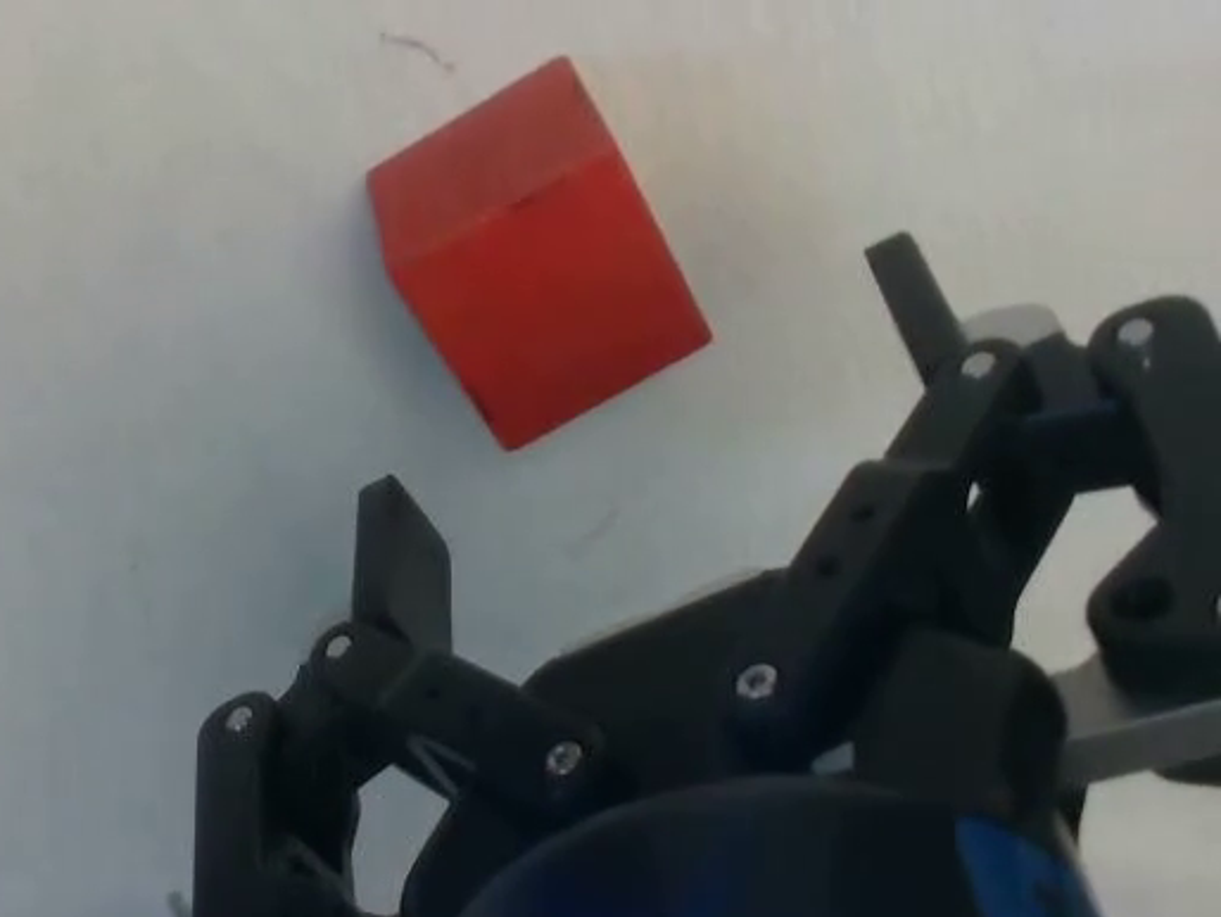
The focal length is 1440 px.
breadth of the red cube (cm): 5
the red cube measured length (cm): 7
